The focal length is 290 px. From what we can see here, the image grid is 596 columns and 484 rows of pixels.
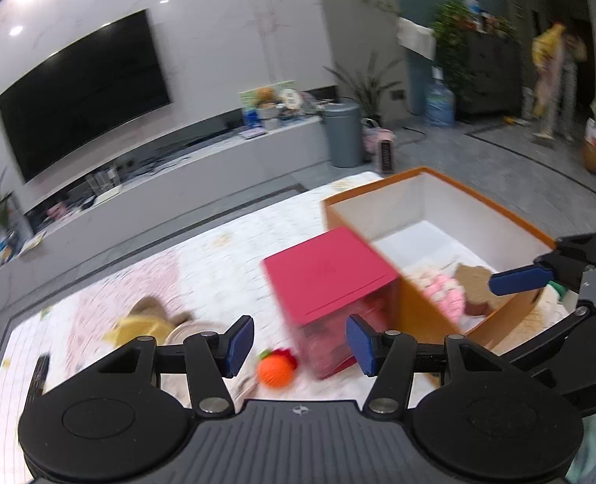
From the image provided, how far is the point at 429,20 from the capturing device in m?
1.809

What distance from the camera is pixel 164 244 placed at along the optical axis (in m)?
1.474

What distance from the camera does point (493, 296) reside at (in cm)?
30.3

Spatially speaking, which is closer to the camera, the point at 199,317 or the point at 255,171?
the point at 199,317

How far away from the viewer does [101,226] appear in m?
1.489

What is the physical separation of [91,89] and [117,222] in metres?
0.850

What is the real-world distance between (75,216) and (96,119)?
0.607m

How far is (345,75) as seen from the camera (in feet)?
6.181

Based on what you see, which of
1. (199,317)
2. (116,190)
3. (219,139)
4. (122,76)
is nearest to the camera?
(199,317)

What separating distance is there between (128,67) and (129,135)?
0.450 meters

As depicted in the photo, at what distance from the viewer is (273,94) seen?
5.659 feet

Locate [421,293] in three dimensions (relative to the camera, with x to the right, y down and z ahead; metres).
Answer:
(0.109, 0.045, 0.236)

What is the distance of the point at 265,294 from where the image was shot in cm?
43.1

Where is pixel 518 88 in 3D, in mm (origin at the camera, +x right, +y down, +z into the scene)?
(2416, -1736, 2156)

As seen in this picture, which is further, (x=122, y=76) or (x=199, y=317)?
(x=122, y=76)

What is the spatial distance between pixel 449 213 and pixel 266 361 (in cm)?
36.4

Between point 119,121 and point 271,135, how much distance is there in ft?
3.132

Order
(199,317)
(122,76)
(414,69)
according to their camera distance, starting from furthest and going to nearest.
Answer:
(414,69), (122,76), (199,317)

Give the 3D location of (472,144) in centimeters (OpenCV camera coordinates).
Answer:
(129.7, -74.7, 179.7)

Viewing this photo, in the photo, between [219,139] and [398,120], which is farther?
[398,120]

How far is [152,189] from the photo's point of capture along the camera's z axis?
154.0 centimetres

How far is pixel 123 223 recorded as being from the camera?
60.87 inches

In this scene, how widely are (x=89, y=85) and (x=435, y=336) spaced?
1.933 meters
